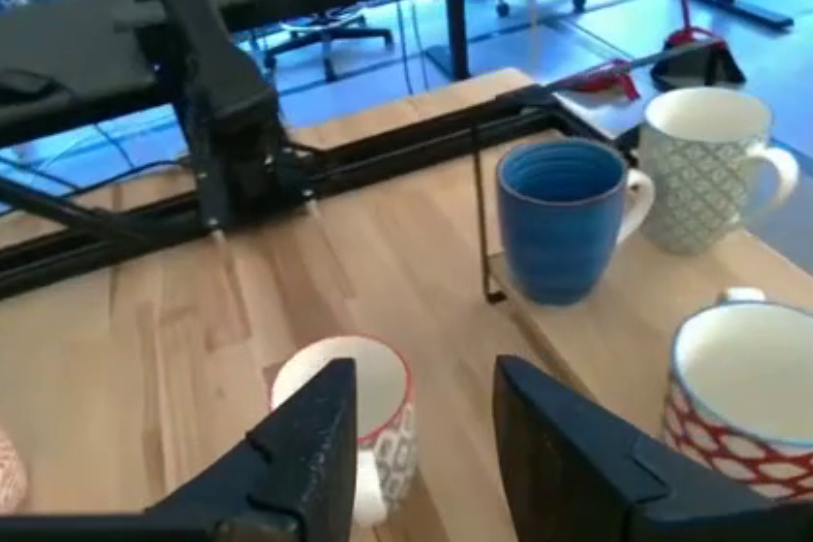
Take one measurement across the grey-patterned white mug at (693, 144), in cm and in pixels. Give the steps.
Physical size ≈ 11.1 cm
Opposite edges: (668, 94), (735, 227)
Apparent size = sqrt((735 - 668)^2 + (227 - 94)^2) = 149 px
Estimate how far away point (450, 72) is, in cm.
291.0
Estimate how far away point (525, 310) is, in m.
0.477
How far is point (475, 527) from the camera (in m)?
0.400
